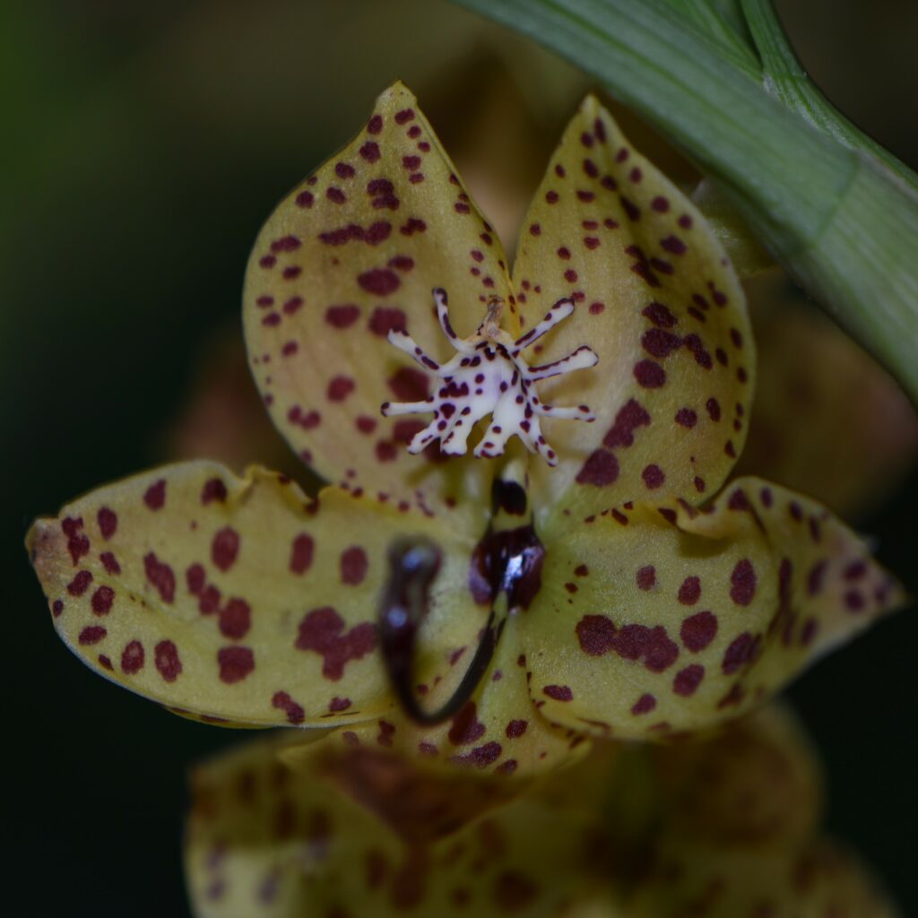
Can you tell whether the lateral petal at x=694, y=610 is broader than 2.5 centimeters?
no
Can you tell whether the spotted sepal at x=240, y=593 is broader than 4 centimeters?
no
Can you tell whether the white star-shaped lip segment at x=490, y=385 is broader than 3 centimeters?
no
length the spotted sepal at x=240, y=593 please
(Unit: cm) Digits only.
3.0
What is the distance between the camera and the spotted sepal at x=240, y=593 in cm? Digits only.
13.6
